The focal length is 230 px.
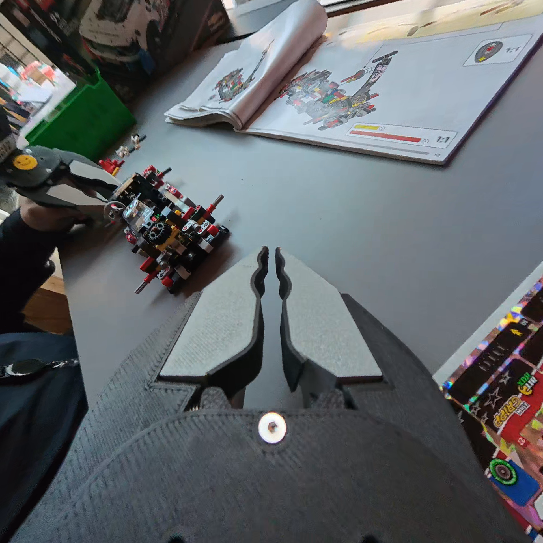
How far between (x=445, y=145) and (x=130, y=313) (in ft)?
1.076

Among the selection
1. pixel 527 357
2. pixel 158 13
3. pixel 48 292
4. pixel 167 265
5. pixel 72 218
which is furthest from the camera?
pixel 48 292

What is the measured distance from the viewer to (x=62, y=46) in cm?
57.7

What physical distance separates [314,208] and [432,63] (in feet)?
0.573

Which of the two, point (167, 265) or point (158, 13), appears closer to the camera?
point (167, 265)

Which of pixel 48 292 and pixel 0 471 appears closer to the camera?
pixel 0 471

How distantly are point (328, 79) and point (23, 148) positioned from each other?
0.430 metres

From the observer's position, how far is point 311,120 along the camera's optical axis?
252 mm

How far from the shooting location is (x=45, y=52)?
574 mm

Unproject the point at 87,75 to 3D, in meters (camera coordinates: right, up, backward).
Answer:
(-0.506, 0.542, -0.628)

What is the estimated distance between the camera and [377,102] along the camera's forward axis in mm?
221

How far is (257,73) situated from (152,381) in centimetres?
39.4

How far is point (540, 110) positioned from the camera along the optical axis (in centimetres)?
15.2

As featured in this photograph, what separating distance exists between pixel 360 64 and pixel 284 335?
1.065 feet

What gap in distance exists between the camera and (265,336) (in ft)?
0.553

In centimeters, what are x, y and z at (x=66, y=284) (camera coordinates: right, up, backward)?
(-32.0, -2.0, -35.5)

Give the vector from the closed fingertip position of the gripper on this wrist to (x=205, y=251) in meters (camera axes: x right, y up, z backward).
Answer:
(-0.065, 0.006, -0.075)

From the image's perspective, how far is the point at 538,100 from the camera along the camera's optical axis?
6.13 inches

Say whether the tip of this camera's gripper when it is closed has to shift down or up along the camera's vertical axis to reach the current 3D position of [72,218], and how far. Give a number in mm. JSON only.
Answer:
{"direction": "up", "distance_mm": 78}

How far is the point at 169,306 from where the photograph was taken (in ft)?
0.749

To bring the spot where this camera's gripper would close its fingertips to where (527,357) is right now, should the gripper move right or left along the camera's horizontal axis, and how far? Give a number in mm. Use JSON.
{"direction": "right", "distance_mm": 119}

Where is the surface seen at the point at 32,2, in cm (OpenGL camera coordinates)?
(-54.1, 60.9, -51.6)

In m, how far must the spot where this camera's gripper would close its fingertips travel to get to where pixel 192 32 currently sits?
0.795

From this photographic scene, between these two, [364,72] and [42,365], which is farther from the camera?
[42,365]

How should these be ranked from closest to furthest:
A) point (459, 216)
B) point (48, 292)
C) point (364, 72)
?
point (459, 216) → point (364, 72) → point (48, 292)

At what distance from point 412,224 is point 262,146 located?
205 mm

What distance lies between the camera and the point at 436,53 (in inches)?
8.39
